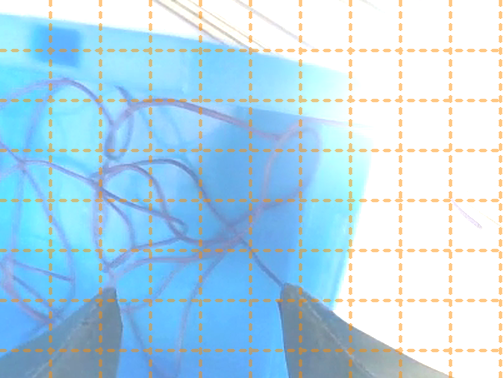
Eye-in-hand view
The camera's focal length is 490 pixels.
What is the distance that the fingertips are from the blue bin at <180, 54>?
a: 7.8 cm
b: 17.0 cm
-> a
